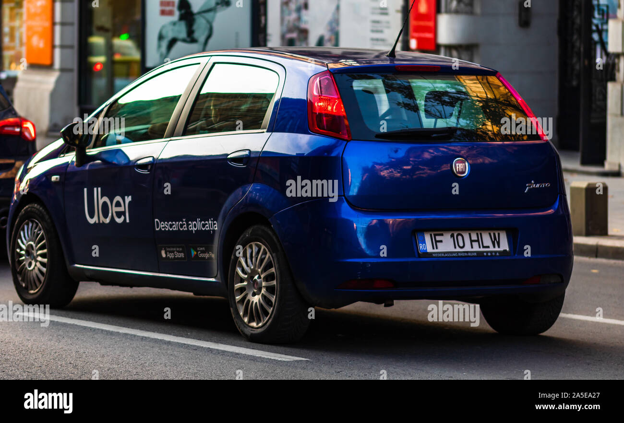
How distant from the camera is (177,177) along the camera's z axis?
22.7 feet

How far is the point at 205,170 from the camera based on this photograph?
6.76m

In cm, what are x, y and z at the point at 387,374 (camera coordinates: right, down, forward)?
(37, 79, 581)

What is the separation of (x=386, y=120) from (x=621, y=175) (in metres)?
13.3

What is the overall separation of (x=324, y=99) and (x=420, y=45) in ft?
54.6

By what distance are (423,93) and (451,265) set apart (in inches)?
37.2

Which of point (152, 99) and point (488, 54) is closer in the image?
point (152, 99)

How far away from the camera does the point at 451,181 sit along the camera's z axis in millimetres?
6207

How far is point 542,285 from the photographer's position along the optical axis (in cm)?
645

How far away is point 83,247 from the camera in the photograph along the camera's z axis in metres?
7.76

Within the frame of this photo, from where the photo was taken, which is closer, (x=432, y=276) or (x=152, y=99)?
(x=432, y=276)

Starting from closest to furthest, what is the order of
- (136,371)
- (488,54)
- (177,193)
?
(136,371) < (177,193) < (488,54)

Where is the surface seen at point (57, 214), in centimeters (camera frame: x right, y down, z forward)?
(-167, 2, 793)

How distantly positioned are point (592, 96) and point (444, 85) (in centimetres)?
1399

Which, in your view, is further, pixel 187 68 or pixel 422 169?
pixel 187 68

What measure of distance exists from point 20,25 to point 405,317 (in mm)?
26406

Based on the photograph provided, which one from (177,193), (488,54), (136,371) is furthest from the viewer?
(488,54)

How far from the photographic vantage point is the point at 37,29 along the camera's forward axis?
28328 mm

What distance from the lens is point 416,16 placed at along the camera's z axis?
73.8ft

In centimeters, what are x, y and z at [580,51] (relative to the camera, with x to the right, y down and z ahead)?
(504, -301, 2261)

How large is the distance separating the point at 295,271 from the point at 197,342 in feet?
2.76

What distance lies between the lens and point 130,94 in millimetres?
7676

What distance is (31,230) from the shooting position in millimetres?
8117
